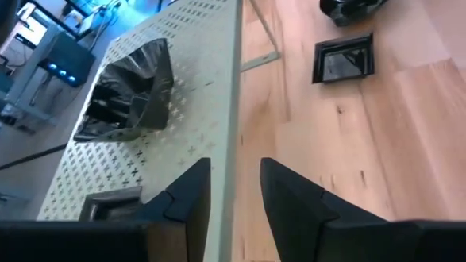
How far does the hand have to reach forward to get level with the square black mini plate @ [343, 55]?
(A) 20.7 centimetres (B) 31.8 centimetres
A
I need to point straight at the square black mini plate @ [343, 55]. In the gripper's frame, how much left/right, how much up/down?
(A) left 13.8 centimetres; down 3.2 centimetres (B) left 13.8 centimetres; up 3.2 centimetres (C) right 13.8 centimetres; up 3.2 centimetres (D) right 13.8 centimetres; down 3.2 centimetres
C
